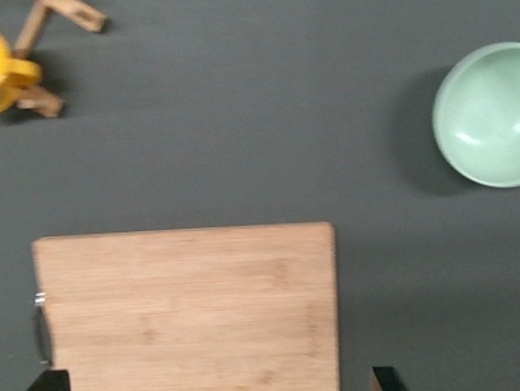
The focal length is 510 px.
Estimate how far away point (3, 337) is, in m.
0.60
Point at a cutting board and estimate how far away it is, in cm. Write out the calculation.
Pixel: (190, 328)
Edge pixels: (49, 335), (336, 322)
Size in the image = sqrt((336 - 49)^2 + (335 - 322)^2) = 287 px
True size ≈ 33.1 cm
Depth = focal length * true size / size in the image = 510 * 33.1 / 287 = 58.8 cm
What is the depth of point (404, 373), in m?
0.59
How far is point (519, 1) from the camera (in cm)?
51.6
